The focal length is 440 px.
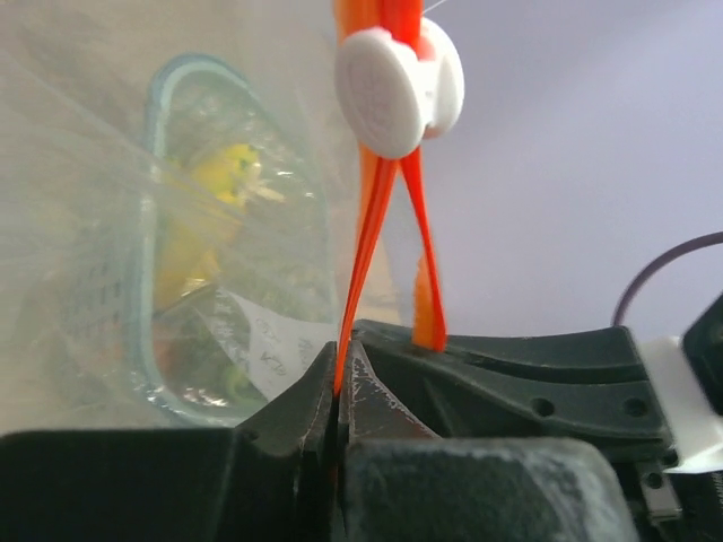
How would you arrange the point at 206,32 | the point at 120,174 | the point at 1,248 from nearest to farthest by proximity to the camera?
1. the point at 1,248
2. the point at 120,174
3. the point at 206,32

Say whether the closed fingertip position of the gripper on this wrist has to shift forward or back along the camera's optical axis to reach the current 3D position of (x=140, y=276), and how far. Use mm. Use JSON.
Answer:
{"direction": "forward", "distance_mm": 135}

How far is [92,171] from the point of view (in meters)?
0.426

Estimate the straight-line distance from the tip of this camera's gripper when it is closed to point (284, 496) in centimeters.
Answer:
10.0

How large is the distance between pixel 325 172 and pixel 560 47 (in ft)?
1.493

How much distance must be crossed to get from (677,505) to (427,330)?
0.106 m

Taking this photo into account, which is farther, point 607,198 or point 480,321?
point 480,321

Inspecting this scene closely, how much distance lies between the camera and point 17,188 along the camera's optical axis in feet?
1.212

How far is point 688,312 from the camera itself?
0.657m

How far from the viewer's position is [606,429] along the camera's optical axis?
15.4cm

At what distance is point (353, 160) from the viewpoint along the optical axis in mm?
865

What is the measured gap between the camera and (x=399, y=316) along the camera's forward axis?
0.878 meters

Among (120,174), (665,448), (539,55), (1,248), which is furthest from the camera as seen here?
(539,55)

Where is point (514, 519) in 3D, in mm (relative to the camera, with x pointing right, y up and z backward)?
(10, -16, -29)

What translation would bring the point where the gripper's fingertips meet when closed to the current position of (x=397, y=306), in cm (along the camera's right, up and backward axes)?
(6.8, -3.8, -73.2)

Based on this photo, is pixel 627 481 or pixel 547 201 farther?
pixel 547 201

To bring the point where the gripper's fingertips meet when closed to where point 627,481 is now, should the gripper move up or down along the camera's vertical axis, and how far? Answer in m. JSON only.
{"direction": "down", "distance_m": 0.052}

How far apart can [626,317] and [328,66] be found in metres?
0.713

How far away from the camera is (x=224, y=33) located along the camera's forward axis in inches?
25.04

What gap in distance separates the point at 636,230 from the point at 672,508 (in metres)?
0.645

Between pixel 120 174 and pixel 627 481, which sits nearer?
pixel 627 481

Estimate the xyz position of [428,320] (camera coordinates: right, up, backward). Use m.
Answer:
(0.024, -0.017, -0.169)

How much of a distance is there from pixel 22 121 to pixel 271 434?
17.94 inches

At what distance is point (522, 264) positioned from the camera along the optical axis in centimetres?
78.7

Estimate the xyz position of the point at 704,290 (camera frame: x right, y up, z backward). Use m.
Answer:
(0.502, -0.024, -0.646)

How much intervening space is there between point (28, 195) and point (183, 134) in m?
0.140

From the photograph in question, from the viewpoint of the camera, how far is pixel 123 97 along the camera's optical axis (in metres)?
0.474
